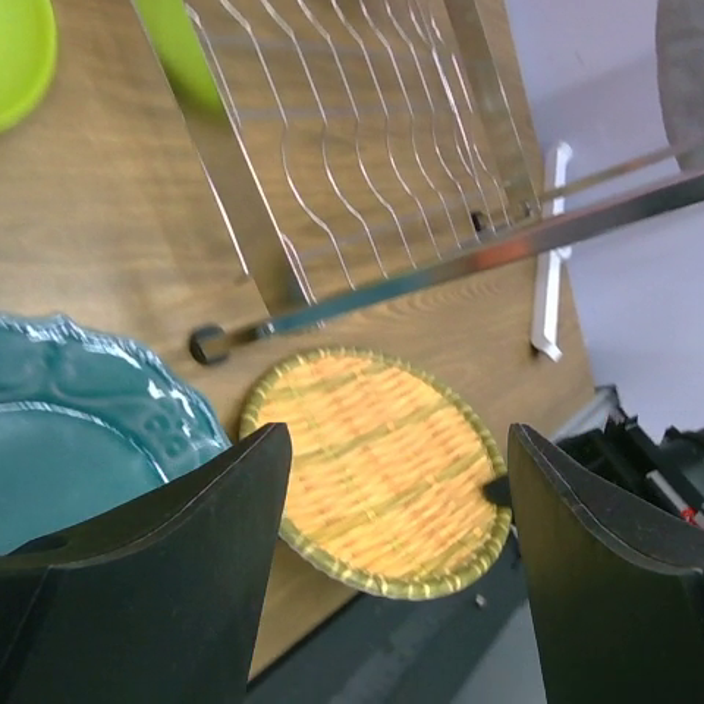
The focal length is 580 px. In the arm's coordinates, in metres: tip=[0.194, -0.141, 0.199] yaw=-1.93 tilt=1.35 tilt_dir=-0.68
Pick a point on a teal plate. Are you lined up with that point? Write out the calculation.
Teal plate: pixel (69, 418)
Going straight down, the gripper lands at: (72, 475)
Offset right in the picture ~ -0.006 m
Offset up in the picture ~ 0.024 m
Picture right, in the arm's axes = (cos(yaw), sin(yaw)) = (cos(-1.93), sin(-1.93)) = (-0.352, -0.936)
Picture up, in the arm's axes = (-sin(yaw), cos(yaw)) = (0.936, -0.352)
Move = offset right * picture right + offset up * picture up = -0.006 * (-0.352, -0.936) + 0.024 * (0.936, -0.352) = (0.025, -0.003) m
New position = tip + move = (0.194, -0.141) + (0.025, -0.003) = (0.219, -0.144) m
Distance to move = sqrt(0.025**2 + (-0.003)**2) = 0.025 m
Lined up (within 0.02 m)? 0.025 >= 0.02, so no
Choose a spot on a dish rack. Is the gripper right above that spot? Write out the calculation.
Dish rack: pixel (368, 169)
Going straight down, the gripper lands at: (72, 475)
Offset right in the picture ~ 0.191 m
Offset up in the picture ~ 0.270 m
Picture right, in the arm's axes = (cos(yaw), sin(yaw)) = (cos(-1.93), sin(-1.93)) = (-0.352, -0.936)
Picture up, in the arm's axes = (-sin(yaw), cos(yaw)) = (0.936, -0.352)
Move = offset right * picture right + offset up * picture up = 0.191 * (-0.352, -0.936) + 0.270 * (0.936, -0.352) = (0.185, -0.274) m
New position = tip + move = (0.194, -0.141) + (0.185, -0.274) = (0.379, -0.415) m
Distance to move = sqrt(0.185**2 + (-0.274)**2) = 0.331 m
Lined up (within 0.02 m)? 0.331 >= 0.02, so no
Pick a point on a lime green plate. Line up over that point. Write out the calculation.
Lime green plate: pixel (0, 40)
Going straight down, the gripper lands at: (72, 475)
Offset right in the picture ~ -0.065 m
Offset up in the picture ~ 0.185 m
Picture right, in the arm's axes = (cos(yaw), sin(yaw)) = (cos(-1.93), sin(-1.93)) = (-0.352, -0.936)
Picture up, in the arm's axes = (-sin(yaw), cos(yaw)) = (0.936, -0.352)
Move = offset right * picture right + offset up * picture up = -0.065 * (-0.352, -0.936) + 0.185 * (0.936, -0.352) = (0.196, -0.004) m
New position = tip + move = (0.194, -0.141) + (0.196, -0.004) = (0.390, -0.145) m
Distance to move = sqrt(0.196**2 + (-0.004)**2) = 0.196 m
Lined up to begin with (within 0.02 m)? 0.196 >= 0.02, so no
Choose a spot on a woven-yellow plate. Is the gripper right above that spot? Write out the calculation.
Woven-yellow plate: pixel (389, 512)
Going straight down, the gripper lands at: (72, 475)
Offset right in the picture ~ 0.165 m
Offset up in the picture ~ -0.011 m
Picture right, in the arm's axes = (cos(yaw), sin(yaw)) = (cos(-1.93), sin(-1.93)) = (-0.352, -0.936)
Picture up, in the arm's axes = (-sin(yaw), cos(yaw)) = (0.936, -0.352)
Move = offset right * picture right + offset up * picture up = 0.165 * (-0.352, -0.936) + (-0.011) * (0.936, -0.352) = (-0.068, -0.151) m
New position = tip + move = (0.194, -0.141) + (-0.068, -0.151) = (0.126, -0.292) m
Distance to move = sqrt((-0.068)**2 + (-0.151)**2) = 0.166 m
Lined up (within 0.02 m)? 0.166 >= 0.02, so no
